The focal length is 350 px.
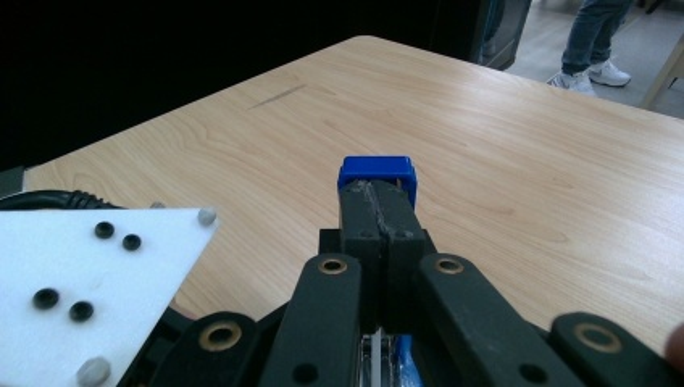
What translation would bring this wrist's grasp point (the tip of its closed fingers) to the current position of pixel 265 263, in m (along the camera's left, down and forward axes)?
(0.063, 0.044, 0.139)

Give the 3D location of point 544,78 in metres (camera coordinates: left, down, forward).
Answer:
(-1.088, -0.616, 1.866)

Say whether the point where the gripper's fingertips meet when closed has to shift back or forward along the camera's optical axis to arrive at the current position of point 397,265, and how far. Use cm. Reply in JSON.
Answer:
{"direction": "back", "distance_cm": 3.9}

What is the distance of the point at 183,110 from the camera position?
42.6 cm

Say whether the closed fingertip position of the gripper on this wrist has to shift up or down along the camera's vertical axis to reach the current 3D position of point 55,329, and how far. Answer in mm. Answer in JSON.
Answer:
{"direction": "down", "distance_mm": 20}

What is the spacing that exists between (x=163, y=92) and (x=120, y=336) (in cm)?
76.7

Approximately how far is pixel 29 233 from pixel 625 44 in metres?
3.047

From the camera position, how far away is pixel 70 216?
8.6 cm

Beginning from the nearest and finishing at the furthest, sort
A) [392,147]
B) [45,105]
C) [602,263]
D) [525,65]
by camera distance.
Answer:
[602,263]
[392,147]
[45,105]
[525,65]

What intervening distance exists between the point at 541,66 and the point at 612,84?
35.9cm

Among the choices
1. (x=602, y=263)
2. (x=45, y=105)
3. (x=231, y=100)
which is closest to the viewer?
(x=602, y=263)

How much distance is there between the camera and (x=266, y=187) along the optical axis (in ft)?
1.026

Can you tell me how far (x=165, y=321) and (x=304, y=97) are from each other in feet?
1.158

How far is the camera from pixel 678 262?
237mm

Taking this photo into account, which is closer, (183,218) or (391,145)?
(183,218)

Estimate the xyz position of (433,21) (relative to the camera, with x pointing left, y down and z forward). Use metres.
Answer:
(-0.339, -0.633, 1.288)

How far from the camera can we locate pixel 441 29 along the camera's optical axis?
1.296 m

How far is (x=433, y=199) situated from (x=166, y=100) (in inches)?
26.00

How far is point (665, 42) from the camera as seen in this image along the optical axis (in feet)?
7.317

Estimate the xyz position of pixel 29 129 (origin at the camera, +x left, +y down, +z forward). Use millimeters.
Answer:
(538, -110, 601)

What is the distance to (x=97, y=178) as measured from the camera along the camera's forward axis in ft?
1.098

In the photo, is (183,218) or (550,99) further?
(550,99)

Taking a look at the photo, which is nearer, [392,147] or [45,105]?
[392,147]

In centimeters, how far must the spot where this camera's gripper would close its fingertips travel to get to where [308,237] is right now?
16.0

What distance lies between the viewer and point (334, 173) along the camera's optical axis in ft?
1.065

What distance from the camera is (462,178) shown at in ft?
1.021

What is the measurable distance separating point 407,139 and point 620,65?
2383mm
